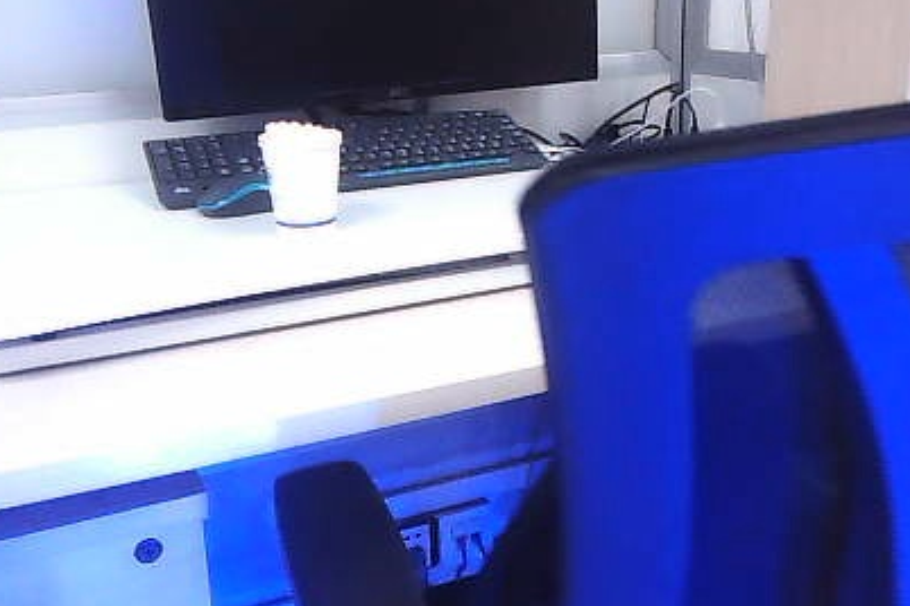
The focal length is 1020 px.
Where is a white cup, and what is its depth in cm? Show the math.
Location: (304, 172)
Endpoints: (297, 227), (301, 123)
Span in the image = √((301 − 297)² + (227 − 123)²) = 104 px
Actual span ≈ 10.0 cm
Depth = focal length × actual span / span in the image = 1020 × 10.0 / 104 = 98.1 cm
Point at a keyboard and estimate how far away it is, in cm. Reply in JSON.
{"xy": [397, 145], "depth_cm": 118.3}
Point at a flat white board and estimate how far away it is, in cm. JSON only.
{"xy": [170, 265], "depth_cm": 88.6}
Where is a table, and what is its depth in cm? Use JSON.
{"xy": [55, 455], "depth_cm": 68.0}
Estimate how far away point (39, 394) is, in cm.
76.9
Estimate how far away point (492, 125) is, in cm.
126.8
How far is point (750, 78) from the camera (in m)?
1.435
